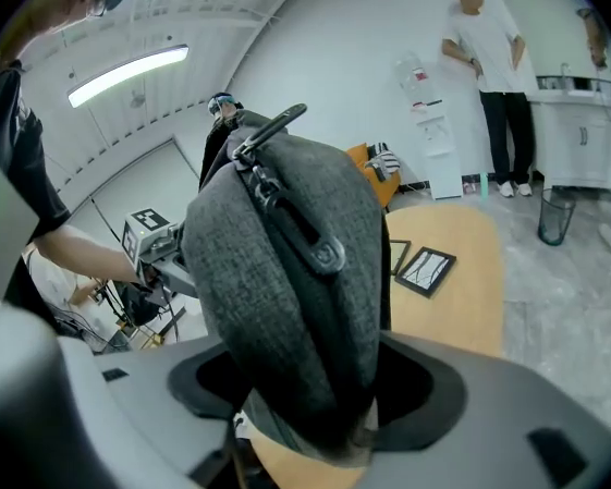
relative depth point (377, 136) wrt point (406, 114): 30.9cm
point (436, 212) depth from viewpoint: 50.5cm
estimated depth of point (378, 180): 124.8cm
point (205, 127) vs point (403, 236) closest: point (403, 236)
